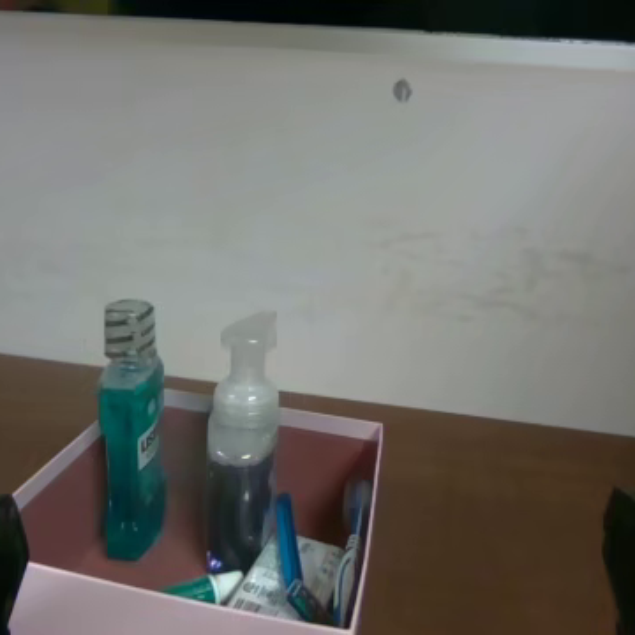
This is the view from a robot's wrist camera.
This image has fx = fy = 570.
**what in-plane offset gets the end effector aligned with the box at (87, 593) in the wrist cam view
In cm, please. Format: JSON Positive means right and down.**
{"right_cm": -9.8, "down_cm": 15.2}

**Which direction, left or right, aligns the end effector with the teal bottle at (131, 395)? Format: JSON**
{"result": "left"}

